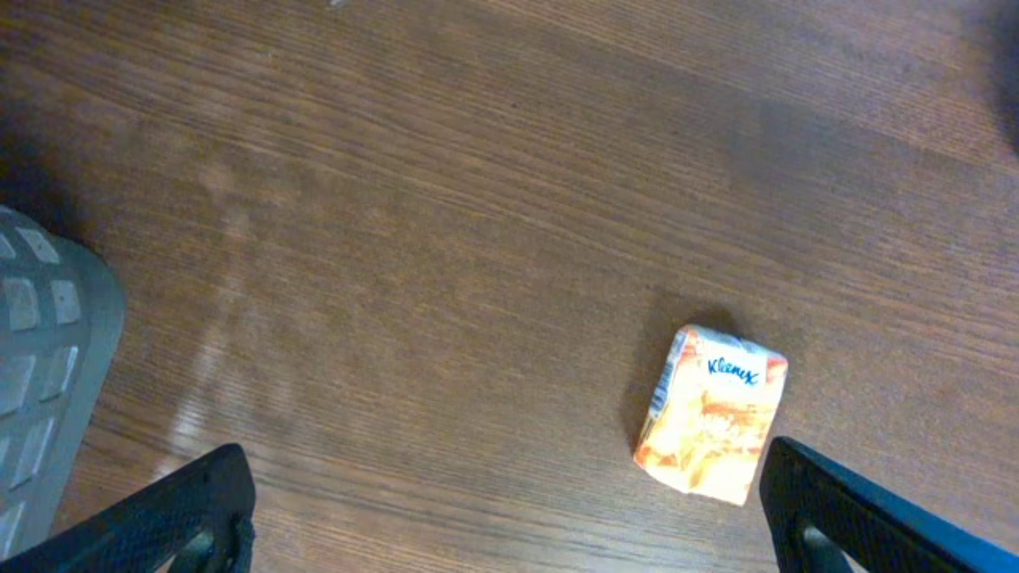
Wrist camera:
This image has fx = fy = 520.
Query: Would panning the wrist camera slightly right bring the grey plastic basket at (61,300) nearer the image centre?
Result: No.
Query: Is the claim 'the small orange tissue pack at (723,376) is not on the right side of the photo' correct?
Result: No.
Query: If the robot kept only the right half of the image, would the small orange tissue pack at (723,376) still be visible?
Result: Yes.
